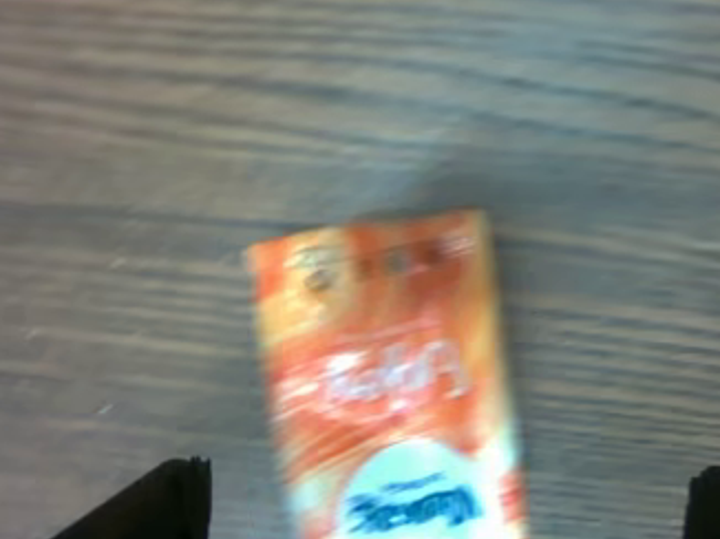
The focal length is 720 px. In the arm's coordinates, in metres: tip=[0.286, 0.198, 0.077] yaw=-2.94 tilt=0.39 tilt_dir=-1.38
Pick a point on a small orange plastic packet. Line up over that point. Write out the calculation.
Small orange plastic packet: at (378, 297)
Spot straight below the gripper: (451, 395)
Gap right in the picture ≈ -0.015 m
Gap up in the picture ≈ 0.020 m
Picture right, in the arm's axes = (cos(yaw), sin(yaw)) = (cos(-2.94), sin(-2.94)) = (-0.980, -0.200)
Picture up, in the arm's axes = (-sin(yaw), cos(yaw)) = (0.200, -0.980)
Move = gap right × picture right + gap up × picture up = -0.015 × (-0.980, -0.200) + 0.020 × (0.200, -0.980) = (0.019, -0.017) m
Target = tip + move = (0.286, 0.198) + (0.019, -0.017) = (0.305, 0.181) m
Distance to move = √(0.019² + (-0.017)²) = 0.025 m
Lined up before moving (within 0.02 m)? 0.025 ≥ 0.02, so no
